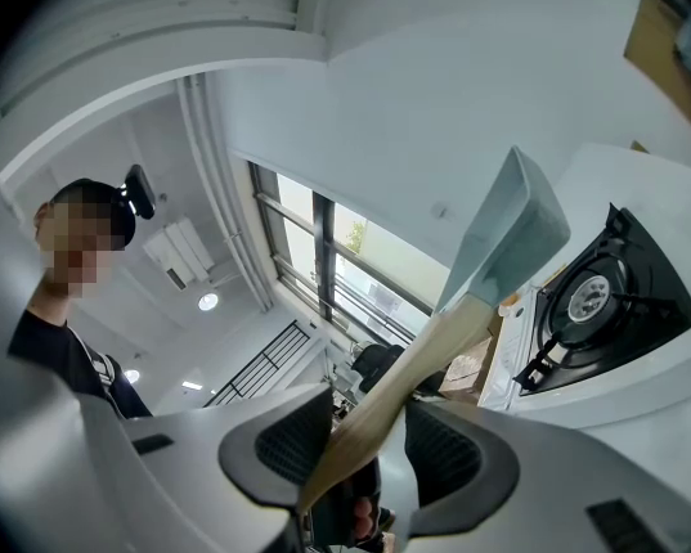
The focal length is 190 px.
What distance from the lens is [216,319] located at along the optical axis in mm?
5388

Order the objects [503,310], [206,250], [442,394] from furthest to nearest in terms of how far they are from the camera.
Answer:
[206,250], [442,394], [503,310]

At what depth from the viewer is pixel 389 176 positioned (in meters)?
1.336

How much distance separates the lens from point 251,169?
3244mm

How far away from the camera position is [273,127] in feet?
5.916

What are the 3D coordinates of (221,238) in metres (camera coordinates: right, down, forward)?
(-3.098, -0.976, 4.523)

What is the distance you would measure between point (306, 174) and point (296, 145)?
303 millimetres

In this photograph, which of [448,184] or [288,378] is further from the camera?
[288,378]

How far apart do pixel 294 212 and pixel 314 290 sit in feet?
5.884

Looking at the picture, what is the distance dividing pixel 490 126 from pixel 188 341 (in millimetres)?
7199

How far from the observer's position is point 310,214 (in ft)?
9.443

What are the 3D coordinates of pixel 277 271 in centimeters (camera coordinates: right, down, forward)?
(-197.1, -14.3, 554.6)

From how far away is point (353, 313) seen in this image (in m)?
3.810

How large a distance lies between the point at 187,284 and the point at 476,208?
5.846 metres

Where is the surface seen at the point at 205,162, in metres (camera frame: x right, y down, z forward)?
(-2.440, -1.975, 2.795)

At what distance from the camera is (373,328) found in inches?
142.08

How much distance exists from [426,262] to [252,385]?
218.60 inches

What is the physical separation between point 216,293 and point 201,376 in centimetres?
250.0

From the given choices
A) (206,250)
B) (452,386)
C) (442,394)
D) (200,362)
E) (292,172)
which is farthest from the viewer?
(200,362)

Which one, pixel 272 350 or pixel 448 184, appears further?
pixel 272 350

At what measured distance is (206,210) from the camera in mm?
3780

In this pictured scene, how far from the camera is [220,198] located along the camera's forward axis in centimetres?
334.8
